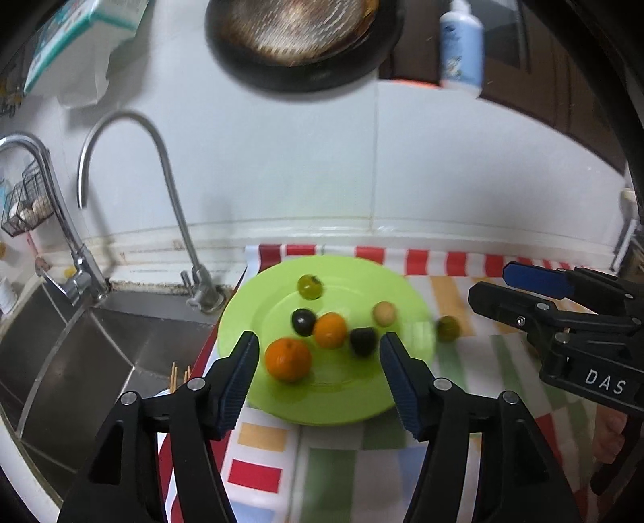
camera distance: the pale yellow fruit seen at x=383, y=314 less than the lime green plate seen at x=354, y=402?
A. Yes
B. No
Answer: B. No
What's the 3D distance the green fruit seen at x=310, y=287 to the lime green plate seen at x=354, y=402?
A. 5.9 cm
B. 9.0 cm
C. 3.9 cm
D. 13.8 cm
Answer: D. 13.8 cm
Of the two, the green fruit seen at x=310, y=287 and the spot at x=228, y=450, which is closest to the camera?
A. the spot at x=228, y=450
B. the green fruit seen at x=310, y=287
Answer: A. the spot at x=228, y=450
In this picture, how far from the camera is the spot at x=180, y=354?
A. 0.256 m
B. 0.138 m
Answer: A. 0.256 m
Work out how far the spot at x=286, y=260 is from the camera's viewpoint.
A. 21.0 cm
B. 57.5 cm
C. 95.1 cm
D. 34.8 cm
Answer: D. 34.8 cm
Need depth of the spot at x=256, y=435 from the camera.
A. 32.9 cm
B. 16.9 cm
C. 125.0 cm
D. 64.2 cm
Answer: B. 16.9 cm
